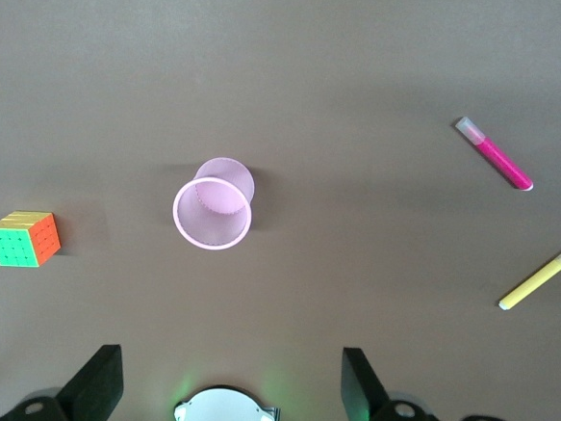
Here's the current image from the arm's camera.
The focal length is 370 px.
distance left right from fingers to the pink cup at pixel column 214, row 204? In inches, please.
Left: 1.9 in.
Distance from the jaw tips to the pink cup at pixel column 214, row 204 along the approach axis? In inches, please.
14.1 in.
